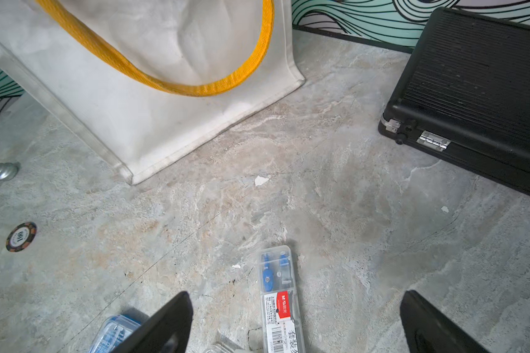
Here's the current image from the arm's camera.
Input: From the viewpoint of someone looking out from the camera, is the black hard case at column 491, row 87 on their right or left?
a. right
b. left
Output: a
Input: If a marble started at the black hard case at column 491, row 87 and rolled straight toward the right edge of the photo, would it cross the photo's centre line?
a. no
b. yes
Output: a
